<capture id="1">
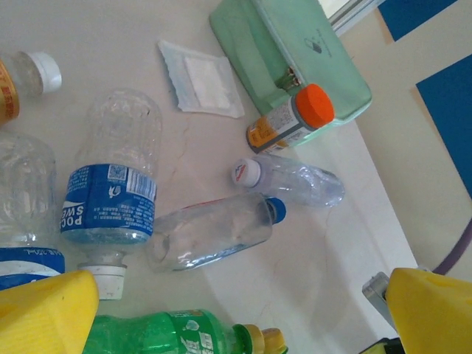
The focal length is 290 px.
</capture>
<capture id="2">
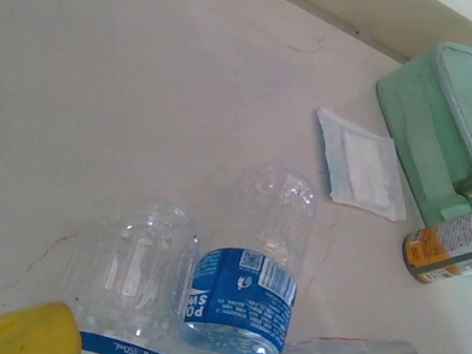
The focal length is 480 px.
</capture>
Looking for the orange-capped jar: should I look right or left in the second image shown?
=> right
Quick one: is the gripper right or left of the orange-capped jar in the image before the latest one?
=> left
